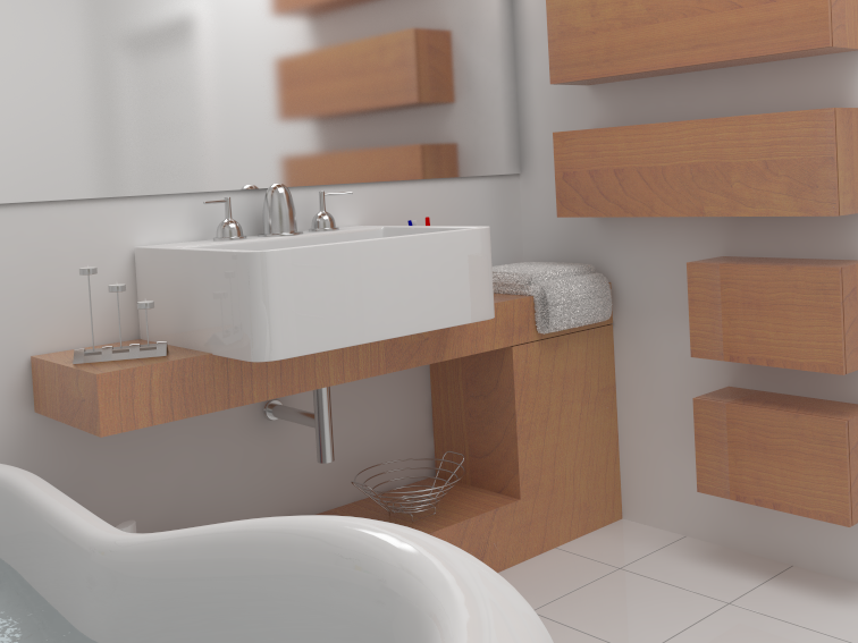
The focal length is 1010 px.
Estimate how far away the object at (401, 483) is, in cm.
263.7
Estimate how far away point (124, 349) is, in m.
2.066
